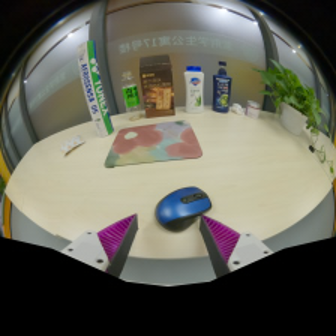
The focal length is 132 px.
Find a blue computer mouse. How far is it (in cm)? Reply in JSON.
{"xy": [180, 207], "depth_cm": 18.3}
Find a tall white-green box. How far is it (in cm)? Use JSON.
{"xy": [92, 87], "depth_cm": 30.3}
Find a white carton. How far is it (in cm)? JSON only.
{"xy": [194, 87], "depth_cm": 42.7}
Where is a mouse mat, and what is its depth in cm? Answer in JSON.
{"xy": [155, 145], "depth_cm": 35.8}
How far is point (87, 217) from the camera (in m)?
0.214
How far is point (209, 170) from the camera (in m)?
0.278
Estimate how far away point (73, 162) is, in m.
0.348
